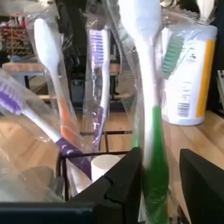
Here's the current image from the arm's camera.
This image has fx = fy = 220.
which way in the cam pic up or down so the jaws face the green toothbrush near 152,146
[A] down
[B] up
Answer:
B
